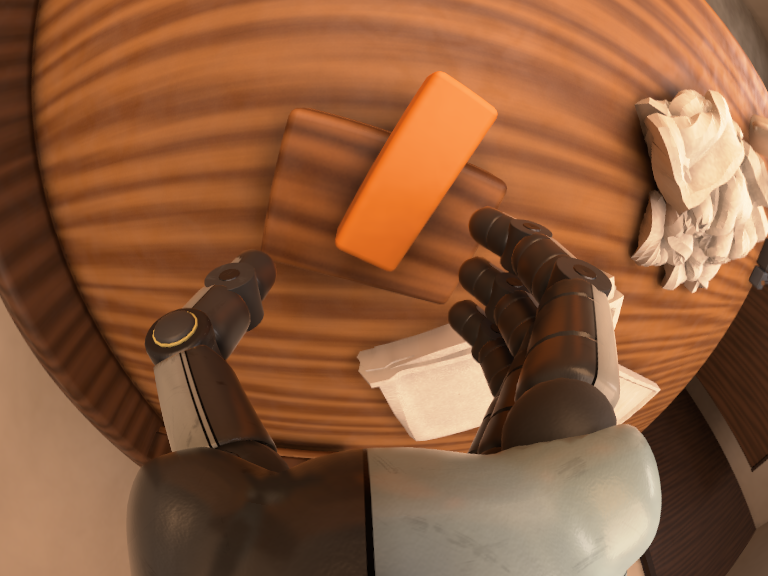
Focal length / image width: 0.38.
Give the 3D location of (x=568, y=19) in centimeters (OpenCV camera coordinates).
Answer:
(17.7, -25.8, 15.2)

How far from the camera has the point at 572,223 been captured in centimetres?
28.0

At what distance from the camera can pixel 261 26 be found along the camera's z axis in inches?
6.29

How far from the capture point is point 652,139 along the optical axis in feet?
0.649

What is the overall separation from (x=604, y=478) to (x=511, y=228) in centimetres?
11.2

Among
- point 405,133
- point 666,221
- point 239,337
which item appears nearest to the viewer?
point 239,337

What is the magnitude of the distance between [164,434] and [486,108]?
2.483 ft

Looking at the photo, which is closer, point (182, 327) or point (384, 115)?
point (182, 327)

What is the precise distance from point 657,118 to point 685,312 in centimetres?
51.0

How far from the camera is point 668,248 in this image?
25.9cm

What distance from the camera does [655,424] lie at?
1.477 meters

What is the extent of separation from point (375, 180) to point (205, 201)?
0.190 metres

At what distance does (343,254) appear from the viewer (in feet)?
0.774

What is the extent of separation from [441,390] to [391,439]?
8.69 inches

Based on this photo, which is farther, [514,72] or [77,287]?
[77,287]

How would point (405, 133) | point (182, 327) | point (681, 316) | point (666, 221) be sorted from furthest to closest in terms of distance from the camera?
point (681, 316) → point (666, 221) → point (405, 133) → point (182, 327)

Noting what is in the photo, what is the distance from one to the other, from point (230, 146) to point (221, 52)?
93 mm

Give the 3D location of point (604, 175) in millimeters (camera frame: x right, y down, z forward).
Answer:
(249, -127, 246)

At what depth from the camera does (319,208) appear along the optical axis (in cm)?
21.2

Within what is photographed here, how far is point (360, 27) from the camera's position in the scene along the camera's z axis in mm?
170

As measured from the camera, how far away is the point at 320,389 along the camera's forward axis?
1.369ft

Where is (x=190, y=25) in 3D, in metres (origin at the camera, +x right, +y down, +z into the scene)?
(-0.176, -0.238, 0.143)

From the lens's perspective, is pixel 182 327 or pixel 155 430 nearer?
pixel 182 327
